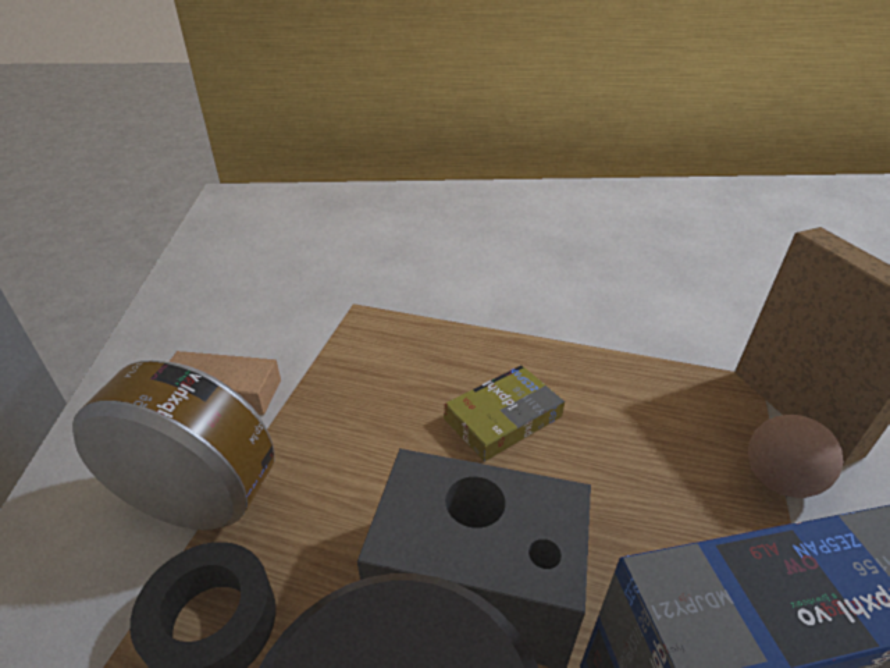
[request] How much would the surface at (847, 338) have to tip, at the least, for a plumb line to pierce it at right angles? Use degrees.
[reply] 90
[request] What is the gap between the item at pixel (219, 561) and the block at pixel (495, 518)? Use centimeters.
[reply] 4.0
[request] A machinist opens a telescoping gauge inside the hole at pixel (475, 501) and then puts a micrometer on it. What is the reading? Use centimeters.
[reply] 2.5
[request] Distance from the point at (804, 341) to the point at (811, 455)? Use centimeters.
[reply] 7.4
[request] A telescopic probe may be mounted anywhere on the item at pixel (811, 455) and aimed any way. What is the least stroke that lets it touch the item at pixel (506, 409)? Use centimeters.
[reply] 9.8
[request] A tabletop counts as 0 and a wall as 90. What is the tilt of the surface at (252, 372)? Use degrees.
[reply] 0
